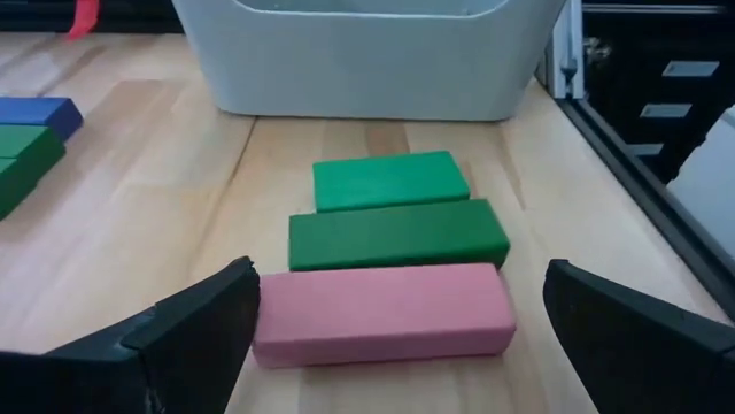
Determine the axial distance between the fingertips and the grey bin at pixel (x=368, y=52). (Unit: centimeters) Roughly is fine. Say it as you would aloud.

ten centimetres

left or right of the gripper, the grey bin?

left

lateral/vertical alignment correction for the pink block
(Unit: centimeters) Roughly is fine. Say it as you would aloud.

left by one centimetre; down by one centimetre

